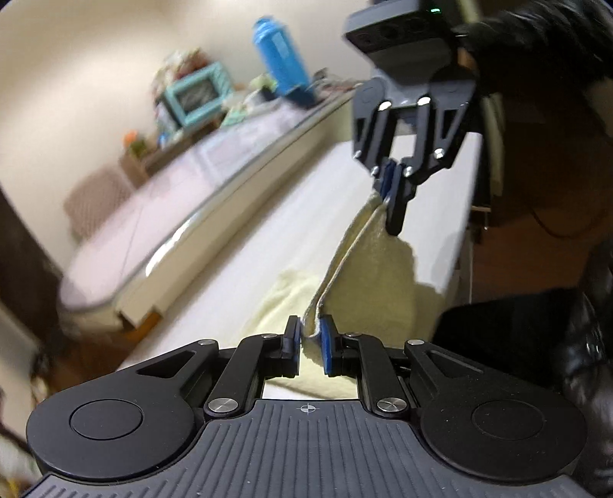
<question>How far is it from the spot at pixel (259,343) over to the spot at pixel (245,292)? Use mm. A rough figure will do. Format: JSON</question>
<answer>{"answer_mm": 309}</answer>
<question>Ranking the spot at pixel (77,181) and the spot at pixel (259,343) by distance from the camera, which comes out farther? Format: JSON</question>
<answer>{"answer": "spot at pixel (77,181)"}</answer>
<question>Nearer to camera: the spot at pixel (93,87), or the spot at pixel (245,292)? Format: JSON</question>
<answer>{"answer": "spot at pixel (245,292)"}</answer>
